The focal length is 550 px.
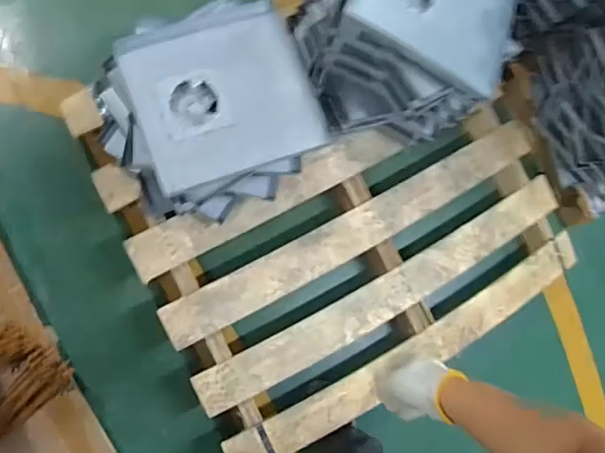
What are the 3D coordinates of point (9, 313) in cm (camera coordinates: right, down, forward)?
(-58.1, 17.8, 98.0)

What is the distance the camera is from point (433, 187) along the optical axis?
1.303 meters

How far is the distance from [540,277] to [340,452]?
0.705m

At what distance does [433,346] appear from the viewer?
1.265 meters

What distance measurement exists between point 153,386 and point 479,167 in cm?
96.0

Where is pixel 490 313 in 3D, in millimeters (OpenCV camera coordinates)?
(475, 205, 1292)

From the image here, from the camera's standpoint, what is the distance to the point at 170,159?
96.4 centimetres

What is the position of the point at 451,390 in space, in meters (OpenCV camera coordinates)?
(0.169, 0.172, 0.565)

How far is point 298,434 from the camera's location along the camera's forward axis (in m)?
1.150

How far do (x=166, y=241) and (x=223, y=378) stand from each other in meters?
0.316

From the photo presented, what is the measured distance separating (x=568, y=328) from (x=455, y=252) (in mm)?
476

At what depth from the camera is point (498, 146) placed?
1.401 m

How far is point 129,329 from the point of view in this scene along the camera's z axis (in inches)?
45.20

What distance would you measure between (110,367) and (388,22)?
934 millimetres

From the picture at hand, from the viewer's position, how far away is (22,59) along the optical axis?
3.817ft

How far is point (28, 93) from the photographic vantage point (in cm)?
116.1

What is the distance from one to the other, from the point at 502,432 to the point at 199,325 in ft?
2.551

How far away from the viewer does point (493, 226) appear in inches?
53.22
